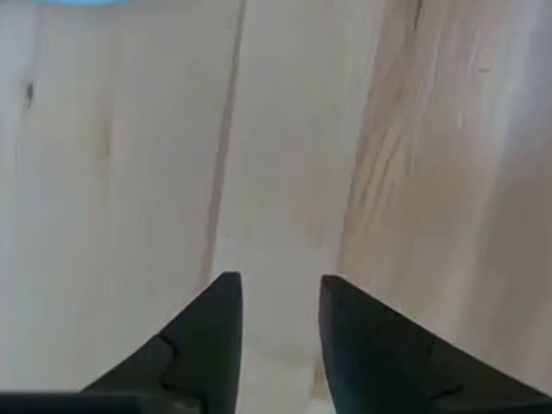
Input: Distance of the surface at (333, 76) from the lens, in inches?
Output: 6.5 inches
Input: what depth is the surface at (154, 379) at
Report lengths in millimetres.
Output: 60 millimetres
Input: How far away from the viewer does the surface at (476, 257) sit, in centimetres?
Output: 17.0 centimetres
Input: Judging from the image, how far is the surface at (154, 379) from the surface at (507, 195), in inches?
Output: 5.5 inches
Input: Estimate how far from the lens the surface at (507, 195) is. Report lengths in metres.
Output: 0.165 metres
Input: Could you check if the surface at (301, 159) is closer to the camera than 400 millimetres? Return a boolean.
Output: true
